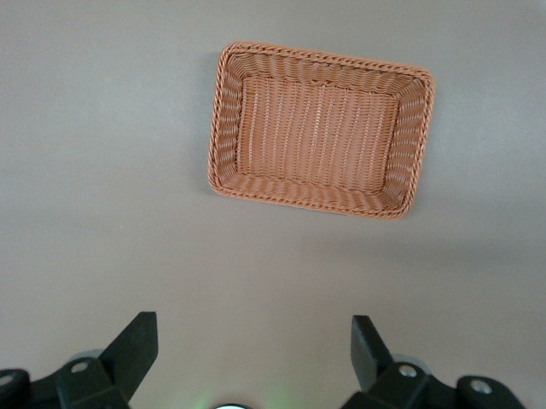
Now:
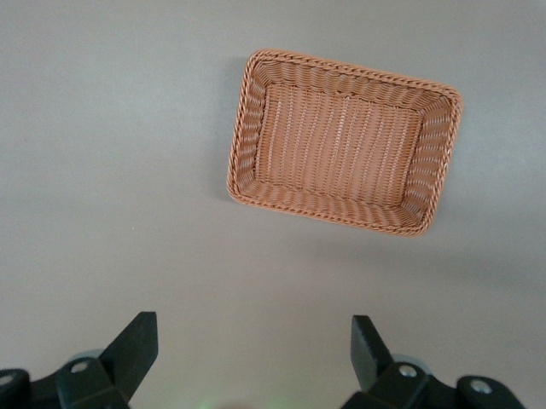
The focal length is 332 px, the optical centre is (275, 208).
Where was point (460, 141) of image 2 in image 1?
[437, 123]
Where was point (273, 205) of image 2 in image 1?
[255, 196]
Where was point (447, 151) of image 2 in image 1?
[423, 132]
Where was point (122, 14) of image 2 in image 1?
[97, 16]
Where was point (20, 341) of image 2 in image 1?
[18, 343]
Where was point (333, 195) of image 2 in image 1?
[315, 183]
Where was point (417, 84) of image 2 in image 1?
[389, 68]
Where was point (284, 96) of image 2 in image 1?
[261, 88]
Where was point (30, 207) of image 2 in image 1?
[19, 211]
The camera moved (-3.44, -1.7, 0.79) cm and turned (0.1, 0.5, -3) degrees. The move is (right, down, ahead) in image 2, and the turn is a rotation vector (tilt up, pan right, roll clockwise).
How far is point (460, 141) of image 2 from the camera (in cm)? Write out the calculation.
In image 1: (437, 123)
Lens distortion: small
Without the rotation = (437, 123) rotated by (-0.1, -0.5, 3) degrees = (438, 132)
Disparity in x = 438 - 460 = -22 px
Pixels from centre = 438 - 275 = 163 px
Depth = (focal length × move right - pixels from centre × move ahead) / disparity = (332 × (-3.44) - 163 × 0.79) / (-22) = (-1142.08 - 128.77) / (-22) = -1270.85 / (-22) = 57.8 cm
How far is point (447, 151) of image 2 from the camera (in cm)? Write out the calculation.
In image 1: (423, 132)
Lens distortion: small
Without the rotation = (423, 132) rotated by (-0.1, -0.5, 3) degrees = (423, 141)
Disparity in x = 423 - 447 = -24 px
Pixels from centre = 423 - 275 = 148 px
Depth = (focal length × move right - pixels from centre × move ahead) / disparity = (332 × (-3.44) - 148 × 0.79) / (-24) = (-1142.08 - 116.92) / (-24) = -1259 / (-24) = 52.5 cm
